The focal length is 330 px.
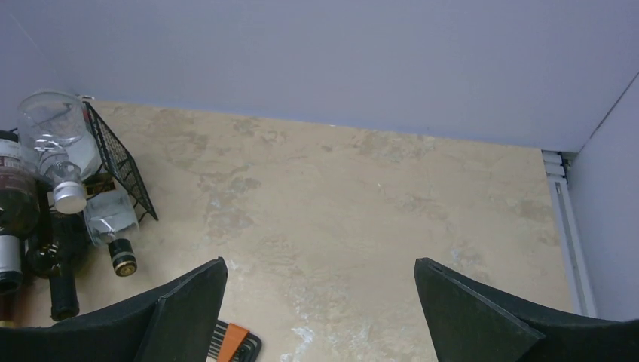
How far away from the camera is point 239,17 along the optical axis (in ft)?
1.927

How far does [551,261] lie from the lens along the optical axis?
481mm

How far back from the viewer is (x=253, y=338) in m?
0.438

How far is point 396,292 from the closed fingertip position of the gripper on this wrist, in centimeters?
36.1

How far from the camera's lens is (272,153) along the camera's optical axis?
66.5cm

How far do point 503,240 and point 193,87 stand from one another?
698mm

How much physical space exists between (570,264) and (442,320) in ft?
1.632

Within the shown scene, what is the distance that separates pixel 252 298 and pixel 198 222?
0.180 m

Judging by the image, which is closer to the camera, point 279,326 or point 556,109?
point 279,326

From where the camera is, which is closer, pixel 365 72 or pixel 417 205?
pixel 417 205

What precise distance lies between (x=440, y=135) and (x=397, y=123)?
0.295ft

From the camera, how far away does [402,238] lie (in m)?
0.523

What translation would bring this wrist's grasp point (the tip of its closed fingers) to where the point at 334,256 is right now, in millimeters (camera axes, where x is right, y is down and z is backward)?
(16, 75, -367)

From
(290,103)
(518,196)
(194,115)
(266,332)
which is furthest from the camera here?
(194,115)

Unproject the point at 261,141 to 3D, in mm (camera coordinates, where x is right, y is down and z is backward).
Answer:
(-135, -91, -689)

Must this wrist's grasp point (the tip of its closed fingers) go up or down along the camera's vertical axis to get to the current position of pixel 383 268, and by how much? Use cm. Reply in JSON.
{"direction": "down", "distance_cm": 9.1}

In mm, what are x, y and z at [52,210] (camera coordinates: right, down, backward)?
(-436, 40, -516)

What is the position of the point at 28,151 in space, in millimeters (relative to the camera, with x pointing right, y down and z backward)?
(-424, -47, -461)

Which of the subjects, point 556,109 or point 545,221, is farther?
point 556,109

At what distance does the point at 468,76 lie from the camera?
55.8cm

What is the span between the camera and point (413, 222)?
1.769 feet

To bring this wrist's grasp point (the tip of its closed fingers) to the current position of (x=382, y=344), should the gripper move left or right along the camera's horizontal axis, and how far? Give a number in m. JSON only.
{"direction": "right", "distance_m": 0.077}

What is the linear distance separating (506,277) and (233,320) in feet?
1.307

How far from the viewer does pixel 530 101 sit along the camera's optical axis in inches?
22.09

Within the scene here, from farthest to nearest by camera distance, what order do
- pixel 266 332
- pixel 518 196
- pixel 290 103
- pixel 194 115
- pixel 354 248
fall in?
pixel 194 115 > pixel 290 103 > pixel 518 196 > pixel 354 248 > pixel 266 332

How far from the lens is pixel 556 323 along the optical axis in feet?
0.207

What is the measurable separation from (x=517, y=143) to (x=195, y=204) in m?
0.623
